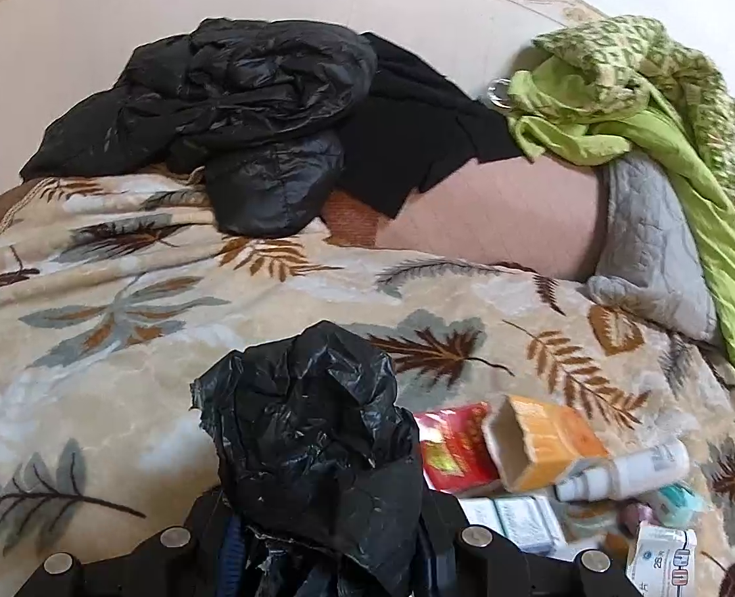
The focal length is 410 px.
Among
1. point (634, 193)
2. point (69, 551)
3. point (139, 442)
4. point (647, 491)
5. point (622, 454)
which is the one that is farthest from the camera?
point (634, 193)

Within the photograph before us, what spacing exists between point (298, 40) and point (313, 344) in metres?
0.534

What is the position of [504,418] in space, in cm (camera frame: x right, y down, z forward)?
(8.1, 6.7, 21.9)

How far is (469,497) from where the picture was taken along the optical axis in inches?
8.14

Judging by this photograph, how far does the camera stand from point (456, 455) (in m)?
0.219

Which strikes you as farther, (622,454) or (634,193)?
(634,193)

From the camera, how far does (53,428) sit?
0.157 meters

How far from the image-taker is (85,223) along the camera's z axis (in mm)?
385

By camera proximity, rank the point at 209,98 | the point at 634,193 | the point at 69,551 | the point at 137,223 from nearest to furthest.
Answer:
the point at 69,551
the point at 137,223
the point at 209,98
the point at 634,193

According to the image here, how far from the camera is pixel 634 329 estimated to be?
19.53 inches

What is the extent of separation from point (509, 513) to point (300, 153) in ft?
1.444

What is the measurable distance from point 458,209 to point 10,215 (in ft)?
2.045

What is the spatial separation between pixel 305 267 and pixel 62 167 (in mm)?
407

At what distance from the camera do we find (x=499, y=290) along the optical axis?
1.616ft

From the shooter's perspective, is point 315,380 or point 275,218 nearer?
point 315,380

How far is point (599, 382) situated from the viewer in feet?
1.165

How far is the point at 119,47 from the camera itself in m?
0.584

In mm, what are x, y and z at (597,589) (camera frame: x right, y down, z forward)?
(45, 51, 51)

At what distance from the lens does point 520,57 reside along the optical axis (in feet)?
2.433

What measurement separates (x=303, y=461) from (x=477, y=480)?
16.1 centimetres

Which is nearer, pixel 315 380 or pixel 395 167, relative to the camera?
pixel 315 380

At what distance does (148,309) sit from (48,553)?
216 mm

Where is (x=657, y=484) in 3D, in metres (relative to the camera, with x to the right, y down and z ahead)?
(0.192, 0.108, 0.191)
